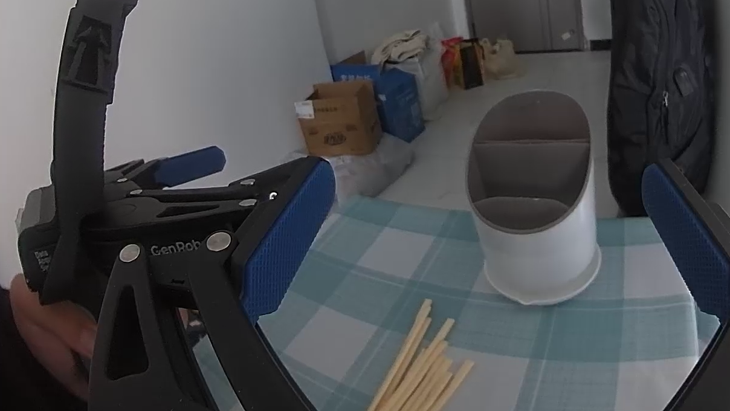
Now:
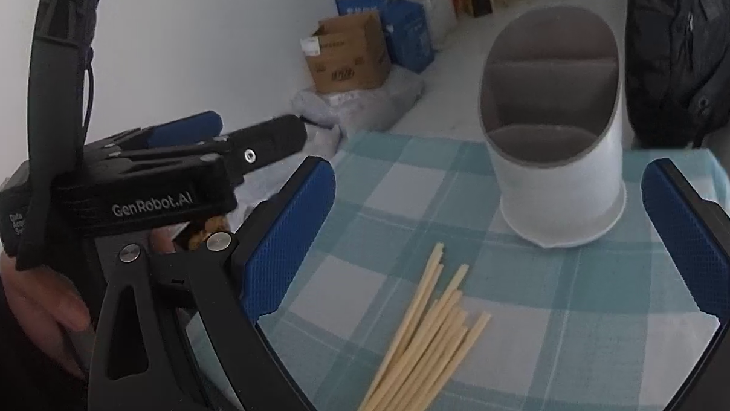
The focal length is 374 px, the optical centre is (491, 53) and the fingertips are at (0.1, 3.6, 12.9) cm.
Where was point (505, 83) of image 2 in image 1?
[489, 159]
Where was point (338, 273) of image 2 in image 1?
[332, 322]
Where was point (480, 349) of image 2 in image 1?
[463, 392]
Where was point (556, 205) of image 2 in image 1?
[535, 267]
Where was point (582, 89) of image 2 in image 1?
[557, 166]
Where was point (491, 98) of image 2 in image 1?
[477, 171]
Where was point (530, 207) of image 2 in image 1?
[511, 269]
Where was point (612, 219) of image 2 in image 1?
[586, 280]
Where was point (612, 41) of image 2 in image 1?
[585, 123]
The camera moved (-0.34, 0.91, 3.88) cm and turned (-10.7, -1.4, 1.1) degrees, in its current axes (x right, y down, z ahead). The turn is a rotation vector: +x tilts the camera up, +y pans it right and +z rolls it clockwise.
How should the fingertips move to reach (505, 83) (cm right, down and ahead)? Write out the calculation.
Match in image 1: (489, 159)
Lens distortion: small
With the camera's turn undone = (489, 159) rotated by (10.7, 1.4, -1.1) degrees = (499, 86)
Disparity in x = 499 − 505 = -6 px, too small to triangulate
Depth by eye ≈ 30.4 cm
Right of the camera = (x − centre x) × depth / focal length = (505 − 491) × 30.4 / 374 = 1.1 cm
Down from the camera = (y − centre y) × depth / focal length = (83 − 53) × 30.4 / 374 = 2.4 cm
From the fingertips = (right, down, depth) − fingertips = (1.1, 2.4, 30.4) − (0.1, 3.6, 12.9) = (1.0, -1.2, 17.5) cm
Is that point where the fingertips would close? no
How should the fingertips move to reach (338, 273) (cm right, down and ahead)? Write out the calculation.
Match in image 1: (332, 322)
Lens distortion: too large to triangulate
Depth by eye ≈ 27.9 cm
Right of the camera ≈ -14.0 cm
Down from the camera ≈ 20.2 cm
From the fingertips = (right, down, depth) − fingertips = (-14.0, 20.2, 27.9) − (0.1, 3.6, 12.9) = (-14.1, 16.6, 15.0) cm
Is that point where the fingertips would close? no
